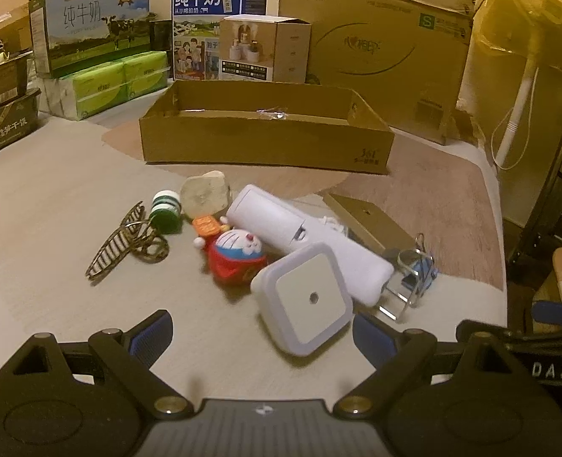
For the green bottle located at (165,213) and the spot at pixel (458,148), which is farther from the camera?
The spot at pixel (458,148).
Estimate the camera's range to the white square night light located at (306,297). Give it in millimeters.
Approximately 204mm.
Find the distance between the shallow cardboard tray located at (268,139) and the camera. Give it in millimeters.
Approximately 386mm.
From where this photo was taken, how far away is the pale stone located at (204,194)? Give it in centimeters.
Approximately 30cm.
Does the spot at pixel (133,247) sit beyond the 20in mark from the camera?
No.
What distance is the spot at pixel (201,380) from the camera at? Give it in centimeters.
Approximately 19cm.
